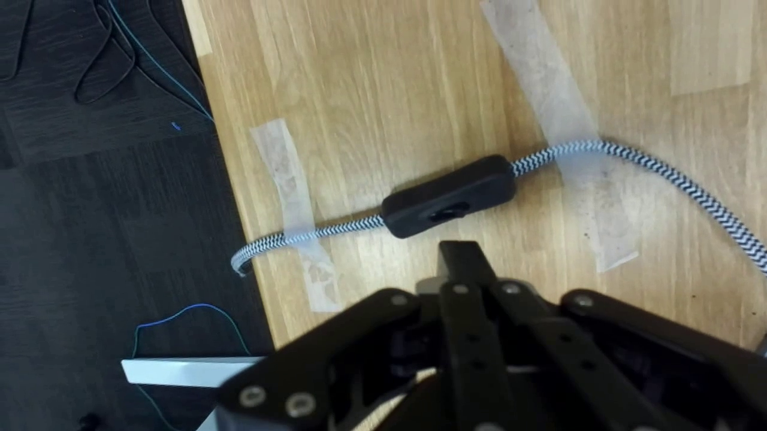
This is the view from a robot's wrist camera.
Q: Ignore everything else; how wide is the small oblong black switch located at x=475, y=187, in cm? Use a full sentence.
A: Measured across, the small oblong black switch located at x=475, y=187 comes to 1.9 cm.
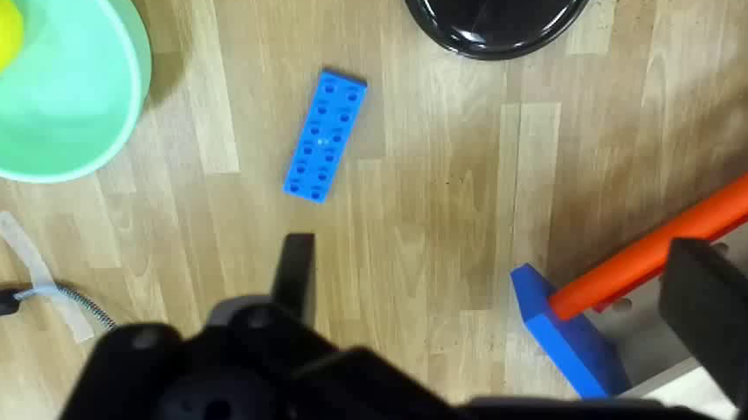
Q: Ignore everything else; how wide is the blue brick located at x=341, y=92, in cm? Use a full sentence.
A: Measured across, the blue brick located at x=341, y=92 comes to 3.1 cm.
